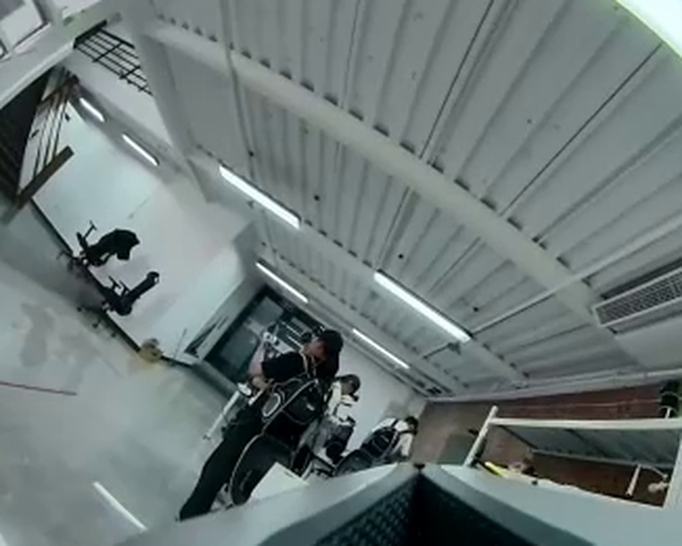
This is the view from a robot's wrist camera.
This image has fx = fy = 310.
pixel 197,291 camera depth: 5.5m
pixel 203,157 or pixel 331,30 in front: Pixel 331,30
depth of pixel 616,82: 1.0m
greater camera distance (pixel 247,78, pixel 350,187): Pixel 350,187
